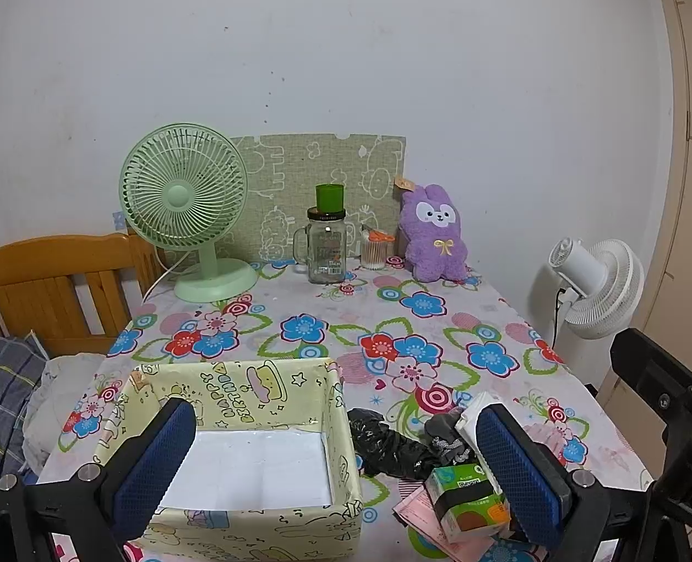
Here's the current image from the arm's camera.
Q1. Looking at this photo, what's the depth of the point at column 441, row 236?
A1. Approximately 67.2 centimeters.

Q2. Can you measure the point at column 361, row 331 to the point at column 241, row 555?
A2. Approximately 37.0 centimeters.

Q3. Find the real distance, not the image one, between the point at column 59, row 297 and the point at column 441, row 236.
A3. Approximately 97.7 centimeters.

Q4. Depth to the point at column 361, row 331, please.
A4. Approximately 51.7 centimeters.

Q5. So how far away from us is the point at column 550, row 274 in this picture?
A5. Approximately 91.0 centimeters.

Q6. Is the point at column 241, row 555 at a shallower depth than the point at column 585, row 176?
A6. Yes.

Q7. Estimate how far from the lens the point at column 59, row 297 is.
A7. Approximately 67.5 centimeters.

